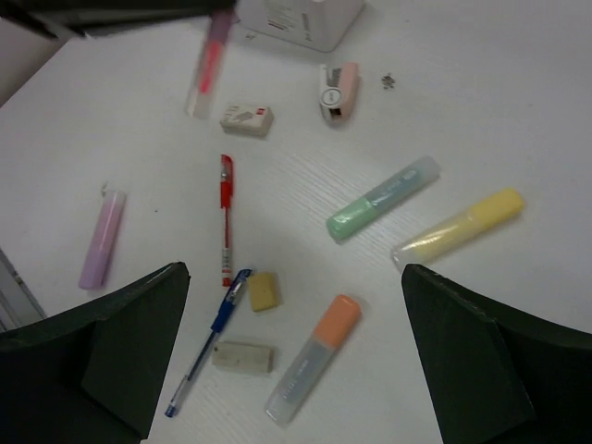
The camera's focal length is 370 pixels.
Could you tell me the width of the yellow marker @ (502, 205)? ~0.9 inches
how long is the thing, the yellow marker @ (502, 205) ~4.6 inches
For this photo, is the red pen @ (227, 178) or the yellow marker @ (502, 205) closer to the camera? The yellow marker
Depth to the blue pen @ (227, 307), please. ~13.5 inches
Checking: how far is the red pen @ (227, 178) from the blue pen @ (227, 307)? ~5.5 inches
